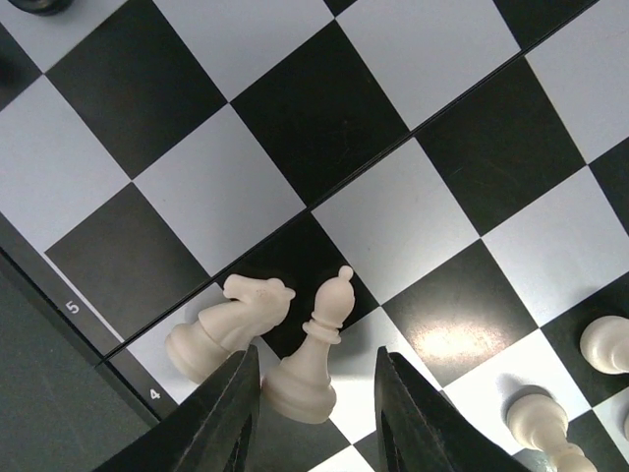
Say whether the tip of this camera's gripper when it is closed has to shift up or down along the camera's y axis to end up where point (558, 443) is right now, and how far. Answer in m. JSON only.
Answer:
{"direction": "down", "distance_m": 0.019}

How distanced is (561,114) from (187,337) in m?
0.11

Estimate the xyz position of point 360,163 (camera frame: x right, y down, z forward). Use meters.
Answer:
(0.011, -0.019, 0.096)

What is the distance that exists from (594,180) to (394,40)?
0.06 meters

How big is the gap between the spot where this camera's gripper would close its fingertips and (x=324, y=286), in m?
0.02

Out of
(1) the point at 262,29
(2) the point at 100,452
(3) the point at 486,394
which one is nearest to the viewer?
(1) the point at 262,29

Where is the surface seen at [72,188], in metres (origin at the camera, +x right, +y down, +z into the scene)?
(-0.062, -0.013, 0.097)

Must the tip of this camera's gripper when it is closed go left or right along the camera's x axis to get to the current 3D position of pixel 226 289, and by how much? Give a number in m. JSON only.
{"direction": "left", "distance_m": 0.023}

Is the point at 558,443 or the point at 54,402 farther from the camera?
the point at 54,402

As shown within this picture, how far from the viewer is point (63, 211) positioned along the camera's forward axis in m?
0.10

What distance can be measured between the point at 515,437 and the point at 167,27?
0.14m

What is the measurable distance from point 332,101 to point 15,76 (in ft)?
0.25

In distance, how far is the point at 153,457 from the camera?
0.05 metres

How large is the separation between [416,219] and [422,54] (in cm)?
3.9

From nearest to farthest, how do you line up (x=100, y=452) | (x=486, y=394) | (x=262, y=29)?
(x=262, y=29) < (x=486, y=394) < (x=100, y=452)

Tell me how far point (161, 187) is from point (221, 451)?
0.06 meters

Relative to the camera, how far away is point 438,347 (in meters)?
0.11

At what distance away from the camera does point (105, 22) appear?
0.291 ft

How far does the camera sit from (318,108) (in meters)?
0.09

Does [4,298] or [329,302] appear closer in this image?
[329,302]

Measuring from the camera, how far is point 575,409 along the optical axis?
0.11 meters

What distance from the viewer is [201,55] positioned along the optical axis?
0.296 feet

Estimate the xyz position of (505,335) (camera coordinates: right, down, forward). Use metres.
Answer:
(0.052, 0.027, 0.105)

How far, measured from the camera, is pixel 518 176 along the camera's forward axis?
0.316 ft

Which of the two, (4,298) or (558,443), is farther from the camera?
(4,298)

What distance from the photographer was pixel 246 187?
9.7 cm

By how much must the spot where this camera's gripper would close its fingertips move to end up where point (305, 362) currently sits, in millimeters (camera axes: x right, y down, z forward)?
(-3, -3, -1)
